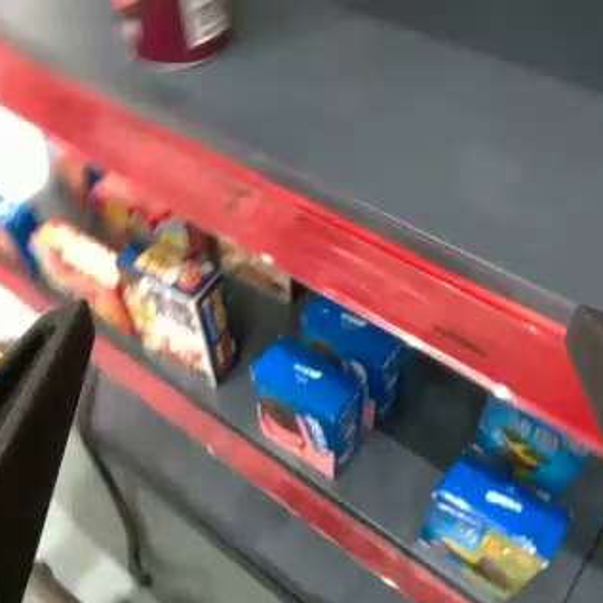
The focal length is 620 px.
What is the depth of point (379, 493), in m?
0.625
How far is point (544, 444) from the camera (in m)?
0.554
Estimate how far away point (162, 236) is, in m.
0.759
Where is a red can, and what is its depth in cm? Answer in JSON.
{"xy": [175, 29], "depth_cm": 33.4}
